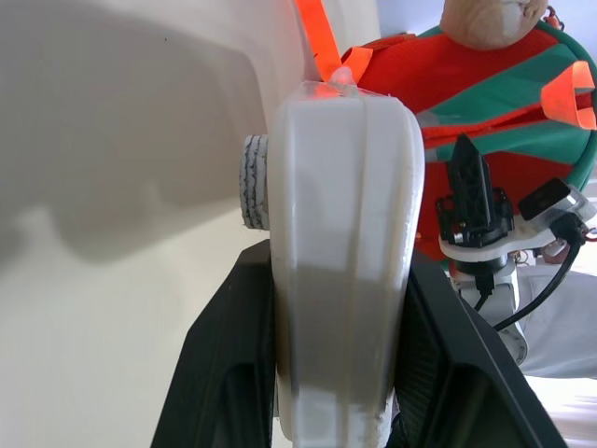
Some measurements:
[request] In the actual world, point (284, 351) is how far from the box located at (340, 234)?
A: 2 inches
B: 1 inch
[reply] B: 1 inch
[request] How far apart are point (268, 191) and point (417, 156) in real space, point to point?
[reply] 1 inch.
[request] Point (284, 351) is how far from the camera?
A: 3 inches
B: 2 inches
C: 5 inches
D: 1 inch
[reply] A: 3 inches
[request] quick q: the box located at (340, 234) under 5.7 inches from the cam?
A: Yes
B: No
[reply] A: Yes
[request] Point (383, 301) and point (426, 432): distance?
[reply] 1 inch.
